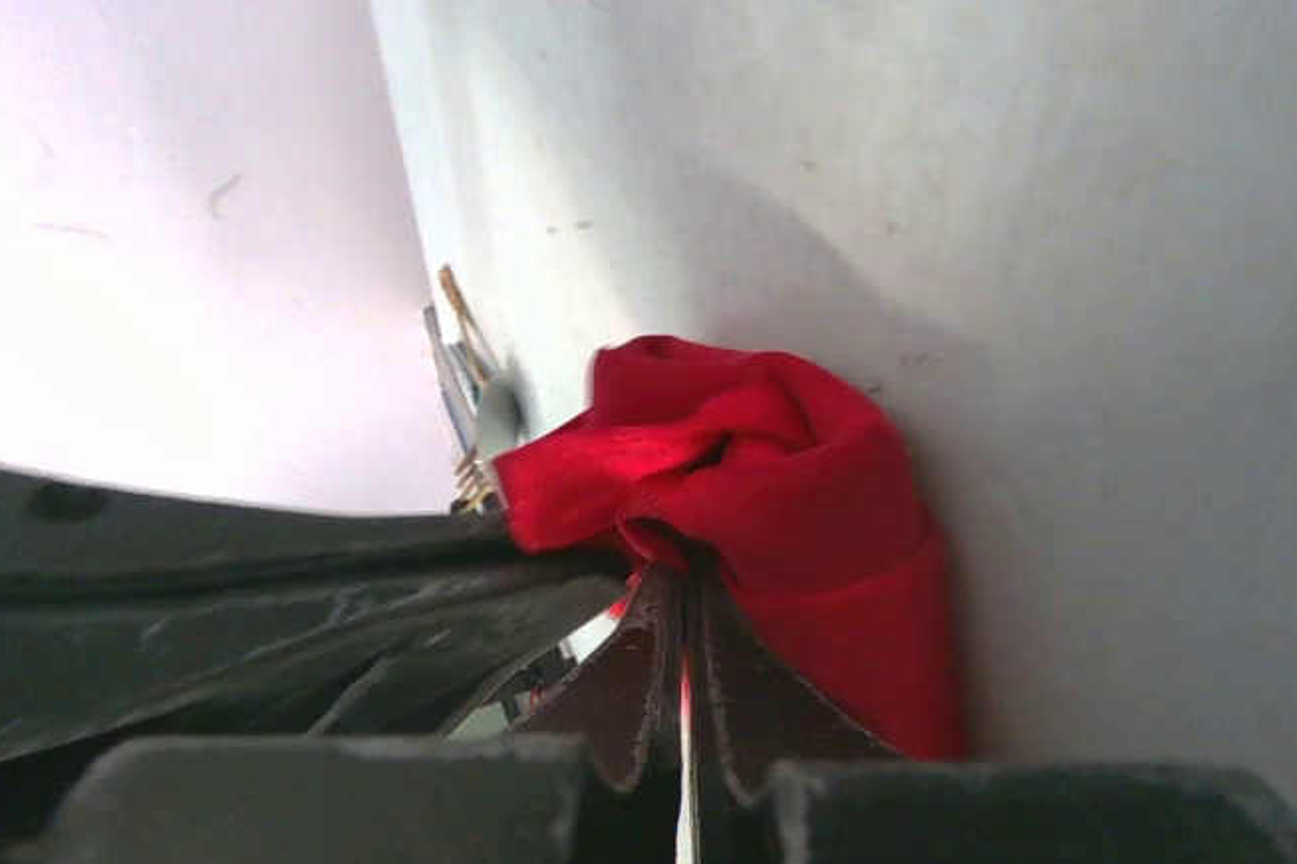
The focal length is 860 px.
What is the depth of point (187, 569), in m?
0.122
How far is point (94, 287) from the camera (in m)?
0.581
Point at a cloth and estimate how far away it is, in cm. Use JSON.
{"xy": [733, 451], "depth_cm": 11.0}
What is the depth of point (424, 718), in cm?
15.2
